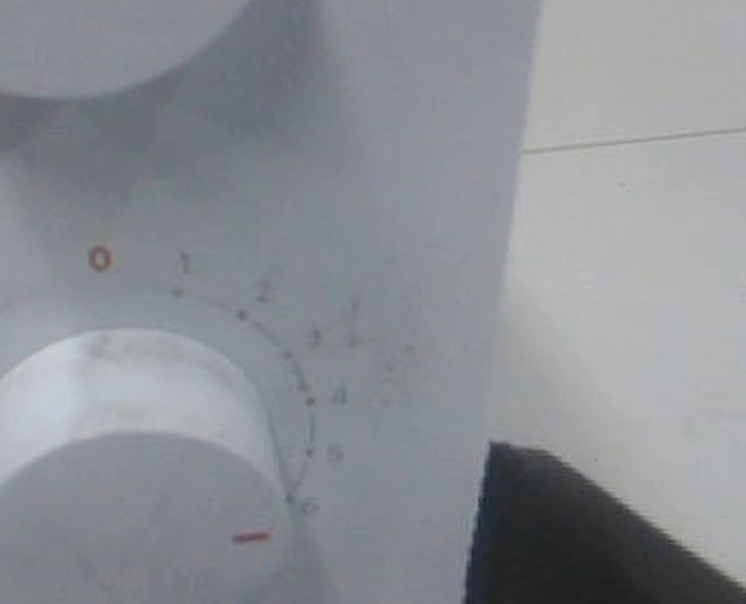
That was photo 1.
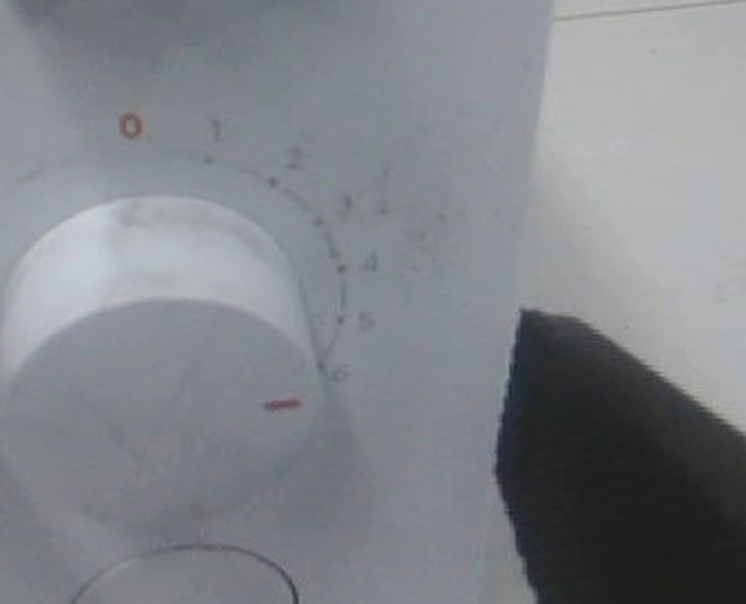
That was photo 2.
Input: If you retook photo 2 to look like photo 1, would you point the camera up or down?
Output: up
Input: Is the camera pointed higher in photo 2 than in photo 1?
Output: no
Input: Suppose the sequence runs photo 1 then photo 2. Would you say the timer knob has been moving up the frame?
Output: yes
